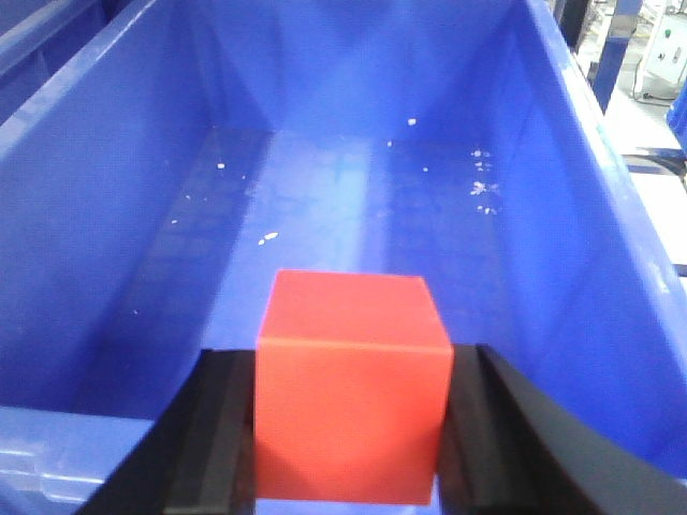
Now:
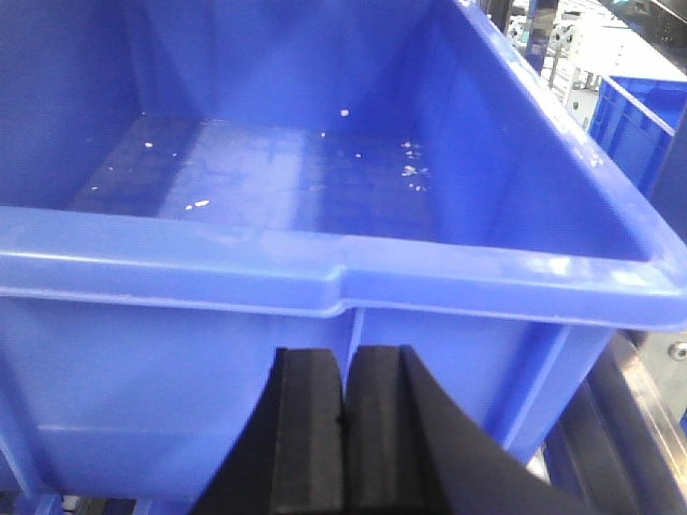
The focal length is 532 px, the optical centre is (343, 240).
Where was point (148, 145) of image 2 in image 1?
[221, 166]
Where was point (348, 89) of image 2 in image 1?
[416, 97]
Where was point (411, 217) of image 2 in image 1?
[480, 249]
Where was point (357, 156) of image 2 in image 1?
[425, 170]
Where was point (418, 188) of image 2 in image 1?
[487, 210]
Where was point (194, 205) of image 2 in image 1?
[265, 238]
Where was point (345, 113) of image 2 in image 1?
[412, 122]
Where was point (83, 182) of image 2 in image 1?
[163, 217]
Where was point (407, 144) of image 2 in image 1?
[477, 152]
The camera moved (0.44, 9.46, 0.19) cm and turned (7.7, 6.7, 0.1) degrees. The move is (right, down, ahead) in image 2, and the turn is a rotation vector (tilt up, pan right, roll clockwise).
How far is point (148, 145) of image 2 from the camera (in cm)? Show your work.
Same point in image 1: (221, 166)
Lens distortion: small
Corrected for the turn = (221, 166) rotated by (-7.7, -6.7, -0.1) degrees = (155, 237)
Shift in y = 237 - 145 = 92 px
Pixels from centre = 237 - 240 = -3 px
Depth = (focal length × move down - pixels from centre × move ahead) / shift = (532 × 9.46 - (-3) × 0.19) / 92 = (5032.72 - (-0.57)) / 92 = 5033.29 / 92 = 54.7 cm
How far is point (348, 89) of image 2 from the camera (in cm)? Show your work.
Same point in image 1: (416, 97)
Lens distortion: small
Corrected for the turn = (416, 97) rotated by (-7.7, -6.7, -0.1) degrees = (352, 172)
Shift in y = 172 - 89 = 83 px
Pixels from centre = 172 - 240 = -68 px
Depth = (focal length × move down - pixels from centre × move ahead) / shift = (532 × 9.46 - (-68) × 0.19) / 83 = (5032.72 - (-12.92)) / 83 = 5045.64 / 83 = 60.8 cm
